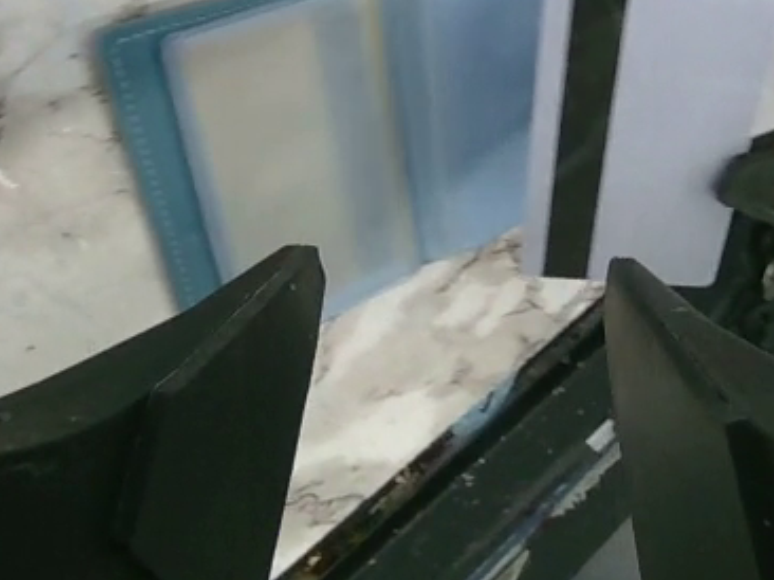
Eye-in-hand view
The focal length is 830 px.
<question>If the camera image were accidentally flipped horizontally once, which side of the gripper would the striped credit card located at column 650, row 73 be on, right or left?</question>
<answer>left</answer>
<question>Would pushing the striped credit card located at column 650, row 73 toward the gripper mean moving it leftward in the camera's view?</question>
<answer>yes</answer>
